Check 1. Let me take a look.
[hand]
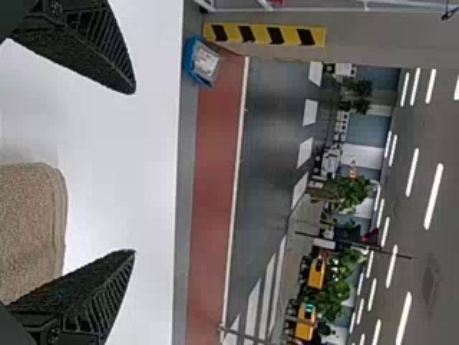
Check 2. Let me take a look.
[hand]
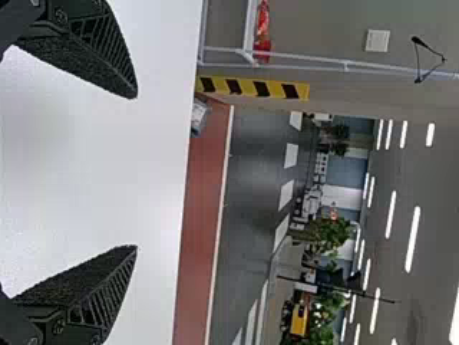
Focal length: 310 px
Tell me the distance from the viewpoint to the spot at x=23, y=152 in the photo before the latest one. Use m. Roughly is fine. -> 0.3
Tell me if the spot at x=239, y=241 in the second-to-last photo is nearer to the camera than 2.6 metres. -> No
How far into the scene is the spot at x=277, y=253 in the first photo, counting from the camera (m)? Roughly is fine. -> 5.9
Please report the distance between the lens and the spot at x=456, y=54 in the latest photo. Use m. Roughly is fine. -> 1.6
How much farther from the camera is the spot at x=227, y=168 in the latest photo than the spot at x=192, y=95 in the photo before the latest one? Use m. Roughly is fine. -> 1.0
